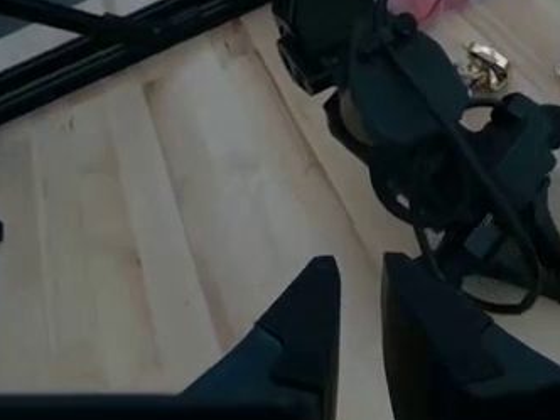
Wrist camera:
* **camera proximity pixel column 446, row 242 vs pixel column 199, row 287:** pixel column 446, row 242
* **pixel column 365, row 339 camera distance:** 404 millimeters
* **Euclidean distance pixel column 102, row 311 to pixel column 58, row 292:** 53 millimeters
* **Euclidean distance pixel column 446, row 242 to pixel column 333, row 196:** 129 millimeters
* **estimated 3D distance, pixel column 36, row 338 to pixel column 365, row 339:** 283 millimeters
